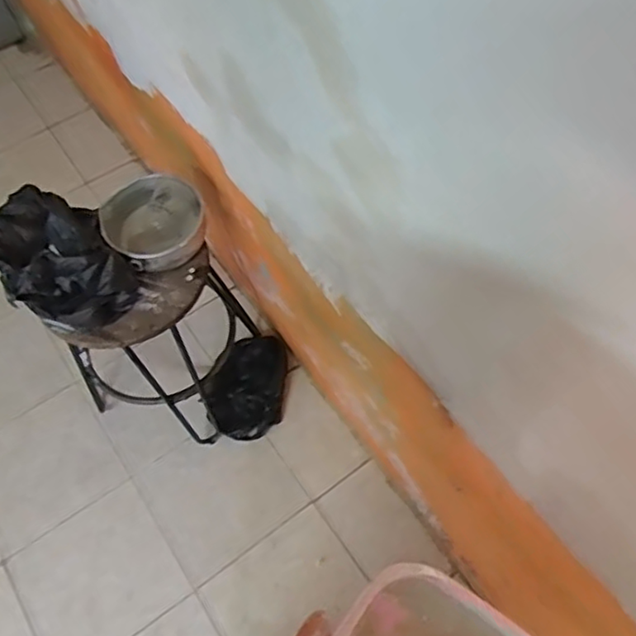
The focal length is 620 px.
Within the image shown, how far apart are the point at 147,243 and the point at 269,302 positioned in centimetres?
36.2

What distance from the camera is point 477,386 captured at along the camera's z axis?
2.360ft

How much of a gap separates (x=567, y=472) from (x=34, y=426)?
1318 mm

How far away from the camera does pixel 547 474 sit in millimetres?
678

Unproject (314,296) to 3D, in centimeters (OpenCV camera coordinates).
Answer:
(-0.6, -3.8, 112.7)

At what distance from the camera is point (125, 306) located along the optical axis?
1135 mm

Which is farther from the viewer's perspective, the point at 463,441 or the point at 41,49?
the point at 41,49

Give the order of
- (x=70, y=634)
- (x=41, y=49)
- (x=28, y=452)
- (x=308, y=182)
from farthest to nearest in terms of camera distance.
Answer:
(x=41, y=49), (x=28, y=452), (x=70, y=634), (x=308, y=182)

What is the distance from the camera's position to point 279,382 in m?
1.51

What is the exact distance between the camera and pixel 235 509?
143.3 cm

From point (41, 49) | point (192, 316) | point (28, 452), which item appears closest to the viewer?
point (28, 452)

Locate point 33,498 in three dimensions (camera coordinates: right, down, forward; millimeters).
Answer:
(-642, 409, 1438)

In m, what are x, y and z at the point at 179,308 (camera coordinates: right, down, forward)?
(-0.256, -0.018, 1.167)

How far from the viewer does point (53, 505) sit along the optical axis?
4.672 feet

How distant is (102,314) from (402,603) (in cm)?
95.1

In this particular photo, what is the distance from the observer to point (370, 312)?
88.7 centimetres

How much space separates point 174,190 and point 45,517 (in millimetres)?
791

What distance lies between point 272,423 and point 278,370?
12.8 cm

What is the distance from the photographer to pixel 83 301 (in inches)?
43.26

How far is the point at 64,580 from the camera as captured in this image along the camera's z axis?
1.35 m

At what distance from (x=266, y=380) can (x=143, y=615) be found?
566 millimetres

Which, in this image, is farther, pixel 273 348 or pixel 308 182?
pixel 273 348

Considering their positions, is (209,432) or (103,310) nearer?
(103,310)
